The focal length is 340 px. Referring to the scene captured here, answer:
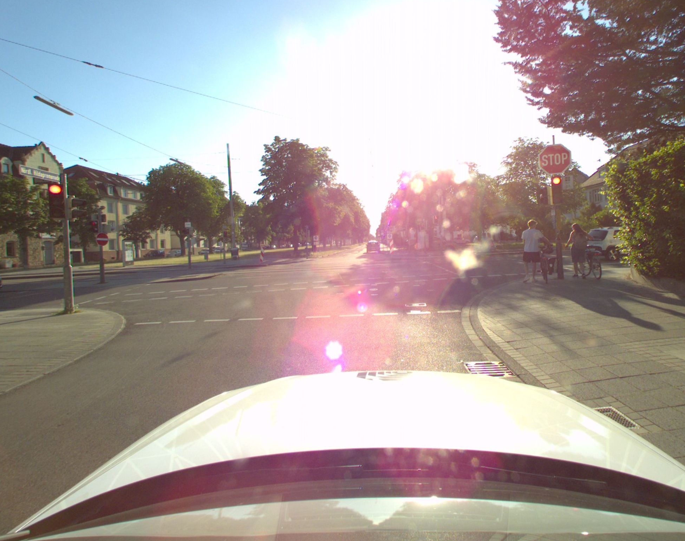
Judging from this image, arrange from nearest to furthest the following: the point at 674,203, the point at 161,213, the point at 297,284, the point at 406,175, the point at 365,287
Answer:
1. the point at 674,203
2. the point at 365,287
3. the point at 297,284
4. the point at 406,175
5. the point at 161,213

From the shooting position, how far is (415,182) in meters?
44.3

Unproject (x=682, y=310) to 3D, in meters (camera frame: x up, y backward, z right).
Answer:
(-0.65, -5.03, 5.52)

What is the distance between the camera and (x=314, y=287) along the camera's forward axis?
11.8 m

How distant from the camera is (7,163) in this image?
48448 mm

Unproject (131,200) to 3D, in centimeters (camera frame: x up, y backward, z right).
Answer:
(1350, -6968, -4020)

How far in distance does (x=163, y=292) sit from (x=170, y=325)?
624 centimetres

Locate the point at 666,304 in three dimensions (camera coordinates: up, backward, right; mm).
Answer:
(-613, -5427, 5675)

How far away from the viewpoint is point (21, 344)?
604 centimetres

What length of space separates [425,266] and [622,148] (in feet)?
30.2

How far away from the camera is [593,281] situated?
8538 mm

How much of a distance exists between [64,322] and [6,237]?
5495 centimetres

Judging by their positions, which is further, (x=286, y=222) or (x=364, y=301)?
(x=286, y=222)

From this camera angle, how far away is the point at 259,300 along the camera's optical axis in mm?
9759

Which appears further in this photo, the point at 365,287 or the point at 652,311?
the point at 365,287

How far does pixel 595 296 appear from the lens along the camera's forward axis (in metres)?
6.77

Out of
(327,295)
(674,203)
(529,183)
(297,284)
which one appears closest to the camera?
(674,203)

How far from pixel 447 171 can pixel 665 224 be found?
1091 inches

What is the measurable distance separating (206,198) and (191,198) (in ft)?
7.00

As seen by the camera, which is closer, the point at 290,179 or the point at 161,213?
the point at 290,179

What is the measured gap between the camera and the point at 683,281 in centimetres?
612

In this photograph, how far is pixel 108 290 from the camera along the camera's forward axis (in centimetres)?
1407

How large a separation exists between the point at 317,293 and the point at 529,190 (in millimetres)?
30111
